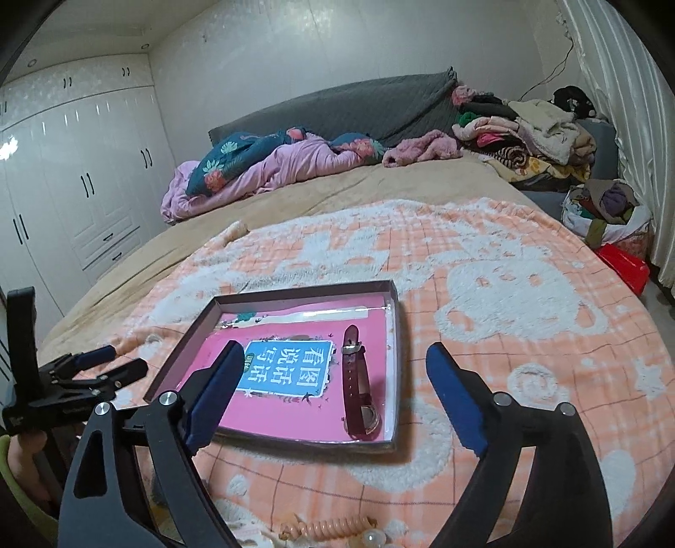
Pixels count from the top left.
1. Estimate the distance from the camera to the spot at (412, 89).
1.47 m
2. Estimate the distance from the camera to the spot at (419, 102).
1.49 m
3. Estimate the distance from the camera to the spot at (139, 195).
1.94 m
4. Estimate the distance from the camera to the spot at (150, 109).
1.86 m
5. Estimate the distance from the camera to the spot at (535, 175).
1.04 m
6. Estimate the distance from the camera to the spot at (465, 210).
0.57 m
